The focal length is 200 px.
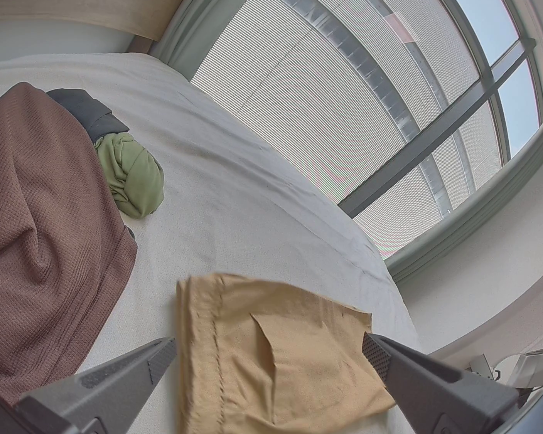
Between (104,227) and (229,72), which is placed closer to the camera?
(104,227)

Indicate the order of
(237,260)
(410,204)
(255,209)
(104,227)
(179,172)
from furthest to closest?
(410,204), (255,209), (179,172), (237,260), (104,227)

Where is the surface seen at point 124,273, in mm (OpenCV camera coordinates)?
(-144, 52, 162)

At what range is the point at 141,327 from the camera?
146 mm

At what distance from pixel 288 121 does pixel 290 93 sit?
171mm

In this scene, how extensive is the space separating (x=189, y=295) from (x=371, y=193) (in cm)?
145.6

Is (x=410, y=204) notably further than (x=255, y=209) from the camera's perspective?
Yes

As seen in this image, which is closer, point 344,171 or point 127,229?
point 127,229

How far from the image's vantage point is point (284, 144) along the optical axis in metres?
1.238

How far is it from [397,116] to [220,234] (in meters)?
1.455

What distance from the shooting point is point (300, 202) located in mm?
717

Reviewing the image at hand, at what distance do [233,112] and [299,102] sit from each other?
383 millimetres

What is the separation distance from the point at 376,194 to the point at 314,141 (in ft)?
1.916

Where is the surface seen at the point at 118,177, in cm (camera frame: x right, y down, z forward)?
(-18.3, -5.2, 20.3)

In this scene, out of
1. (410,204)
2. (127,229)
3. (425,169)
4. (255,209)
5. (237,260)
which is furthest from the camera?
(410,204)

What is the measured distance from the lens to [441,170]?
1.284 m

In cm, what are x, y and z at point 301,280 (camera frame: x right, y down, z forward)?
(6.1, 12.6, 38.7)

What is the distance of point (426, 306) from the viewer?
4.876 ft

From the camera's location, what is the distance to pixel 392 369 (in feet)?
0.194

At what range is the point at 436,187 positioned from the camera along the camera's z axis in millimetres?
1359

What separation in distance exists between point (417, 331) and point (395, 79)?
2.047 meters

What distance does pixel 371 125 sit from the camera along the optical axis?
1.197 metres

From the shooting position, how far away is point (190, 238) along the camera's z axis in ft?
0.863
